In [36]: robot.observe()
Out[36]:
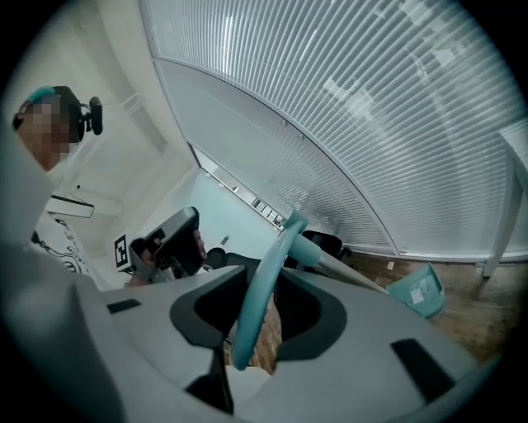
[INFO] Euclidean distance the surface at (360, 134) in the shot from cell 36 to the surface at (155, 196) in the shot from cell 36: 2.886 m
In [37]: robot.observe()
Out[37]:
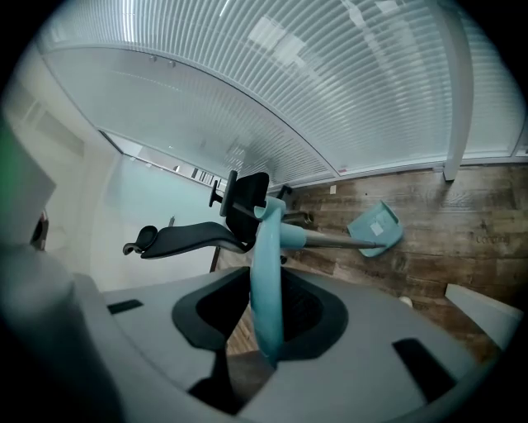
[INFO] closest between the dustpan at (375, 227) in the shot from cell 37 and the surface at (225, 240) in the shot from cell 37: the dustpan at (375, 227) in the shot from cell 37
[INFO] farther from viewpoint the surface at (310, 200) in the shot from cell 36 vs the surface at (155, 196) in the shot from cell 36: the surface at (155, 196) in the shot from cell 36
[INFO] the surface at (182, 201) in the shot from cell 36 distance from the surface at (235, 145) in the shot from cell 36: 1.742 m
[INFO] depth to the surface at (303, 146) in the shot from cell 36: 0.560 m
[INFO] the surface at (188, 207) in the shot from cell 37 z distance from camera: 1.877 m
